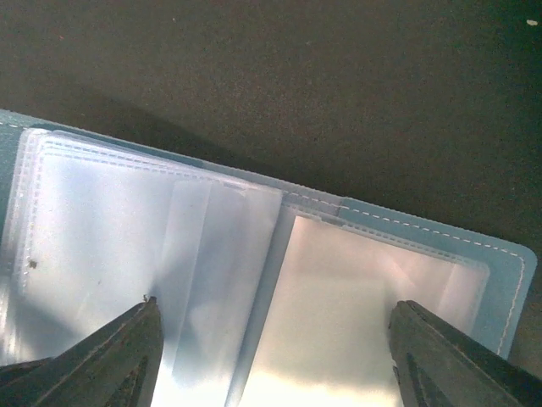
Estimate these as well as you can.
1. What is the depth value of the surface at (377, 24)?
Options: 55.3 centimetres | 17.2 centimetres | 30.8 centimetres | 9.6 centimetres
9.6 centimetres
2. Say the depth of the surface at (63, 58).
Options: 10.5 centimetres | 5.0 centimetres
10.5 centimetres
3. Depth reading at the surface at (345, 51)?
Options: 4.7 centimetres | 6.8 centimetres | 3.3 centimetres | 9.7 centimetres
9.7 centimetres
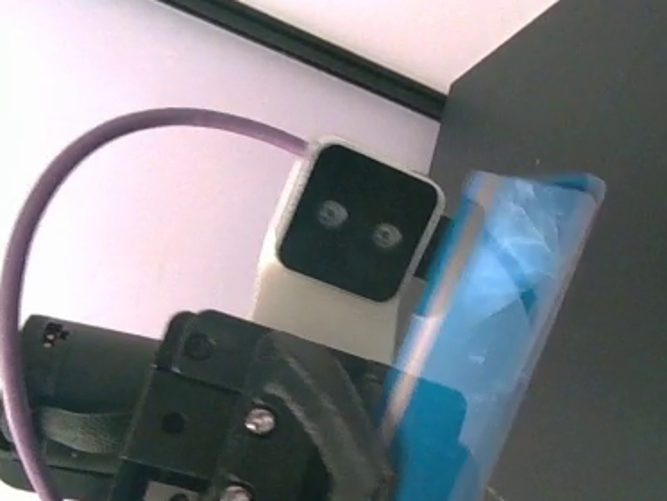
4. What is the depth value of the surface at (405, 192)?
Options: 6.1 centimetres | 11.2 centimetres | 20.7 centimetres | 38.0 centimetres
20.7 centimetres
5. Say the depth of the surface at (474, 206).
Options: 9.3 centimetres | 13.8 centimetres | 6.3 centimetres
13.8 centimetres
6. Depth reading at the surface at (617, 442)?
Options: 14.2 centimetres | 24.3 centimetres | 71.1 centimetres | 41.6 centimetres
41.6 centimetres
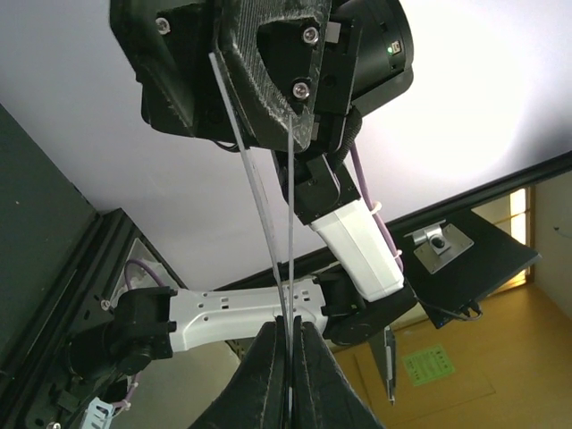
7. What is the depth value of the surface at (165, 309)?
Options: 84.3 centimetres | 42.3 centimetres | 21.2 centimetres
42.3 centimetres
8. Say the depth of the surface at (234, 59).
Options: 5.7 centimetres | 9.4 centimetres | 3.5 centimetres
9.4 centimetres
9. Depth reading at the surface at (88, 246)?
Options: 57.0 centimetres | 121.8 centimetres
57.0 centimetres
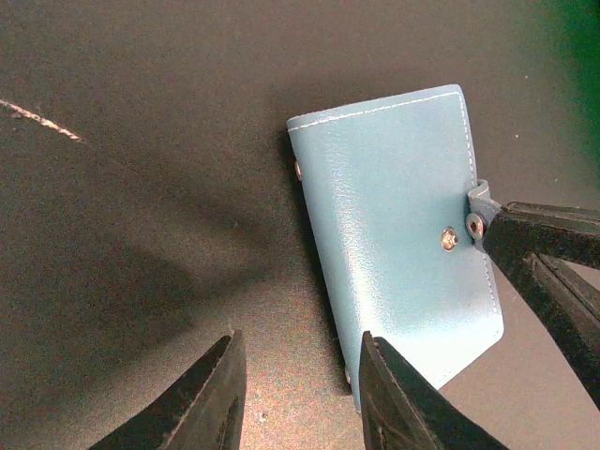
10. What is the depth value of the surface at (127, 218)?
Options: 9.7 centimetres | 20.4 centimetres | 42.7 centimetres | 89.4 centimetres
9.7 centimetres
11. Say the depth of the surface at (489, 179).
Options: 75.8 centimetres | 36.9 centimetres | 18.0 centimetres
18.0 centimetres
12. Depth reading at the surface at (171, 248)?
Options: 10.4 centimetres | 6.7 centimetres | 2.8 centimetres | 4.3 centimetres
10.4 centimetres
